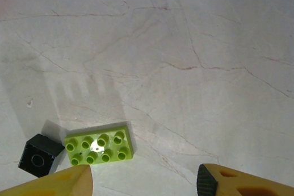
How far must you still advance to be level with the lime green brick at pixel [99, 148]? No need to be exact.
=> 0.10 m from the fingertips.
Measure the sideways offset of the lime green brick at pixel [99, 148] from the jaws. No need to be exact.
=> My estimate is 0.04 m left.
